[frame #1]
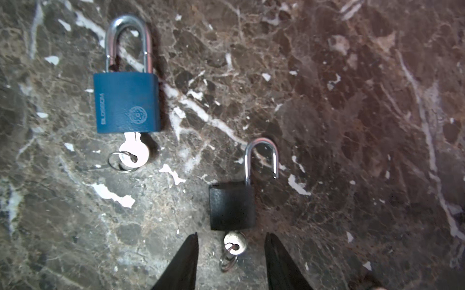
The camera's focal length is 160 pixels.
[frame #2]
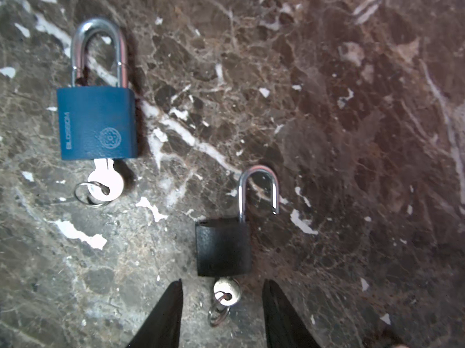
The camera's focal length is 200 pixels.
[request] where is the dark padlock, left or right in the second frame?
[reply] Left
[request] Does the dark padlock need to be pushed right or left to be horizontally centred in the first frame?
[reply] Right
